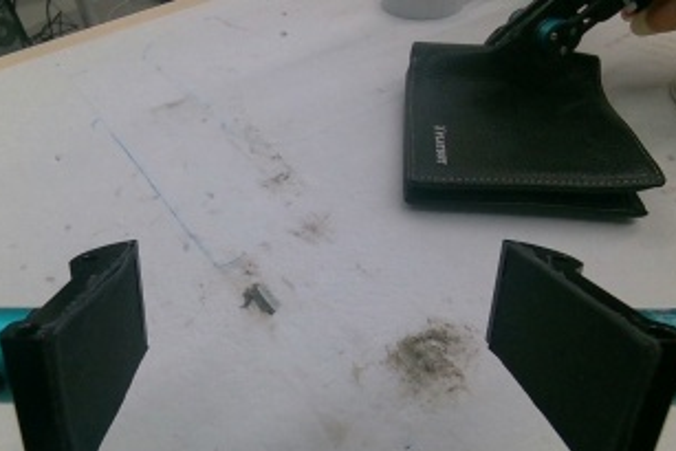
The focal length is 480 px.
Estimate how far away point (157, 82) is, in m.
0.308
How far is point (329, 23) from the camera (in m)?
0.345
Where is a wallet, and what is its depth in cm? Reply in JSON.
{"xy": [518, 137], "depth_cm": 21.9}
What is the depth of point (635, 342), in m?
0.067
